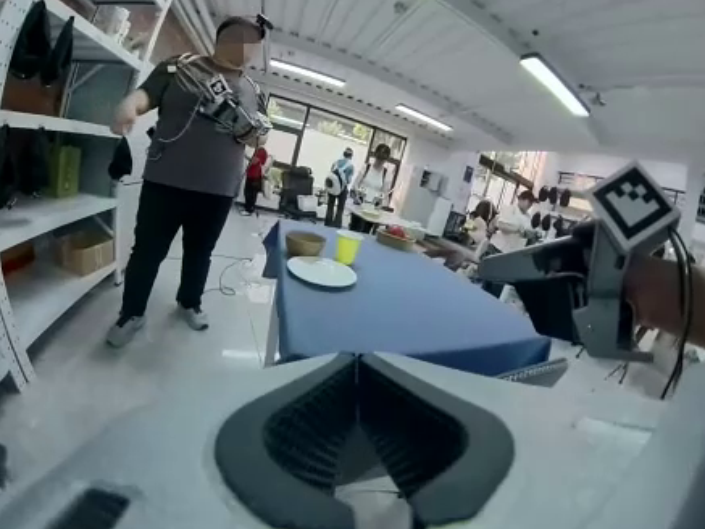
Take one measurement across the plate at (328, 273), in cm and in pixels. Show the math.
Real span ≈ 15.0 cm
Edge pixels: (287, 263), (355, 279)
Span in pixels = √((355 − 287)² + (279 − 263)²) = 70 px
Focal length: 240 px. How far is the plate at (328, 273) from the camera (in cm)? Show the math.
Depth = focal length × real span / span in pixels = 240 × 15.0 / 70 = 51.4 cm
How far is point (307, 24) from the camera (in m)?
2.462
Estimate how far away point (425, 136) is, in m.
5.401
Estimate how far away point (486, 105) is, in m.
3.405
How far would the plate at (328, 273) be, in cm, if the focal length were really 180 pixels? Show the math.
Depth = focal length × real span / span in pixels = 180 × 15.0 / 70 = 38.6 cm
